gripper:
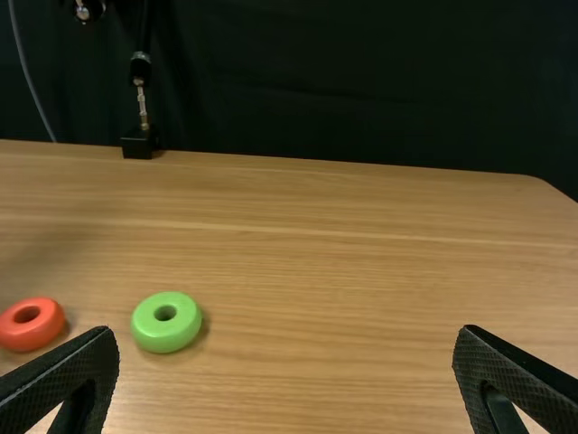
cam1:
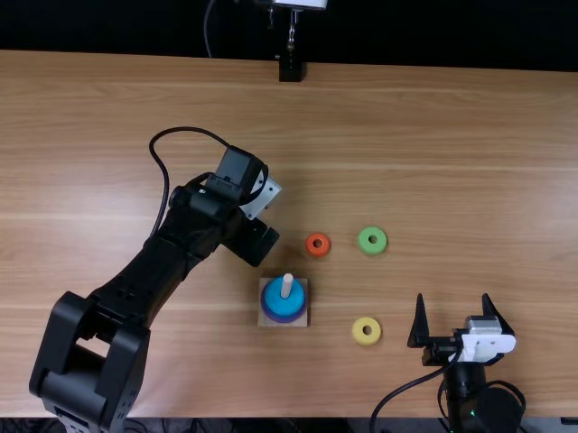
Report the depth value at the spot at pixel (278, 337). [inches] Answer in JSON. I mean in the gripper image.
{"estimate_in": 11.3}
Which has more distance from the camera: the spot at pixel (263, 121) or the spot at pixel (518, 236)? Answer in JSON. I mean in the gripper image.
{"estimate": "spot at pixel (263, 121)"}
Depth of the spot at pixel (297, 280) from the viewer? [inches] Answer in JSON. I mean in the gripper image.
{"estimate_in": 13.6}
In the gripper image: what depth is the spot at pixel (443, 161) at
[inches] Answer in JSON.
{"estimate_in": 28.0}
